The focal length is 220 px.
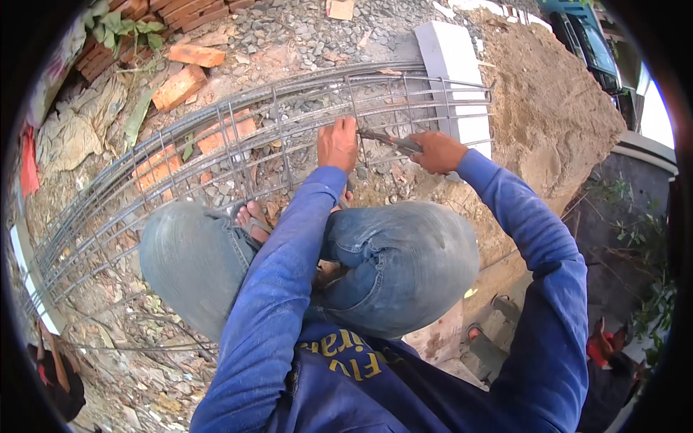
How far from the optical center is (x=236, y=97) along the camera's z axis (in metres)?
0.440

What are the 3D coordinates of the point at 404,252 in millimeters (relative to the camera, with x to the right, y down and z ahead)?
(59, 23, 213)

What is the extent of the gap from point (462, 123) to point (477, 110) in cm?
10.3

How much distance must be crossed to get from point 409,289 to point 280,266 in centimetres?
16.2

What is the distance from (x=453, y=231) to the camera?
0.208m

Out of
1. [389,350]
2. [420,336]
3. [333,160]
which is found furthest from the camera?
[420,336]

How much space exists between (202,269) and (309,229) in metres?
0.173

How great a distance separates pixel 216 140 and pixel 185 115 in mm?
136

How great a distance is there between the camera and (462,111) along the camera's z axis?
568 millimetres

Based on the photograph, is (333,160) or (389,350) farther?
(333,160)

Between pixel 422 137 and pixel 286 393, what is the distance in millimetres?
442

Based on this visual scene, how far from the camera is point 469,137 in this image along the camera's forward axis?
621 millimetres

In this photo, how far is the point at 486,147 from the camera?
2.179 feet

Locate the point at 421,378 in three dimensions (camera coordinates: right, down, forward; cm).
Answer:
(9.5, 18.4, 21.6)

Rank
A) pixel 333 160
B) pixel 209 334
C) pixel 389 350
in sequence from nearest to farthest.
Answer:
pixel 209 334 → pixel 389 350 → pixel 333 160

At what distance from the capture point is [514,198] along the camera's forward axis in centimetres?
24.4

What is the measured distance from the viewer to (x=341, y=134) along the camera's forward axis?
411 mm

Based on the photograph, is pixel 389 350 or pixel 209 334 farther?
pixel 389 350

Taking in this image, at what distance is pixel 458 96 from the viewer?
1.786ft

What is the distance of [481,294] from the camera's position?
0.957 metres

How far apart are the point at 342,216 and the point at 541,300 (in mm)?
386

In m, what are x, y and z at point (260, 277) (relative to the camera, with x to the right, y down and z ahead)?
(-0.103, 0.059, 0.255)
